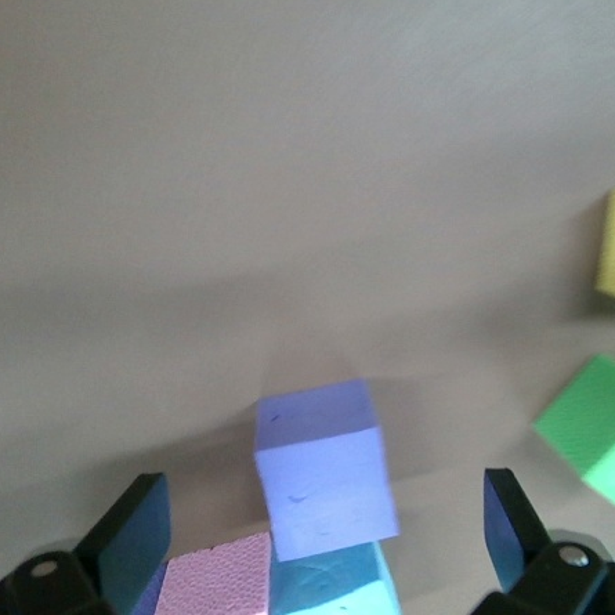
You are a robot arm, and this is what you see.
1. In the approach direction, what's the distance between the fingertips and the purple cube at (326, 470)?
It's 0.073 metres.
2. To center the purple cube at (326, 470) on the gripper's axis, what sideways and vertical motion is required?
The gripper should go 0.005 metres to the left and 0.032 metres down.
